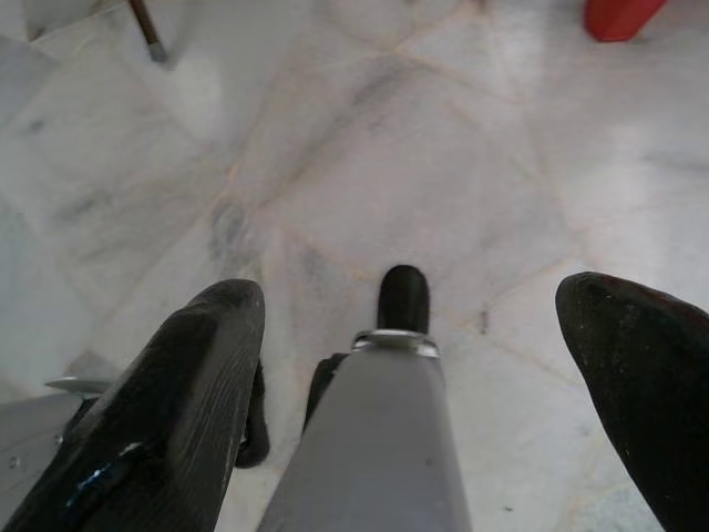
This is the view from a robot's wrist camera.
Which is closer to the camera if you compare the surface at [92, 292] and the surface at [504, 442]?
Should be the surface at [504, 442].

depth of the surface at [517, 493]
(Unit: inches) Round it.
25 inches or so.

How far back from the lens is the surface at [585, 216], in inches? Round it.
Its depth is about 25 inches.

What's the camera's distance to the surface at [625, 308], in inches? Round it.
About 3 inches.

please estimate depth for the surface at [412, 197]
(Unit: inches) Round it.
26 inches, roughly.

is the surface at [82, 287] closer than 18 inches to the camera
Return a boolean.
false

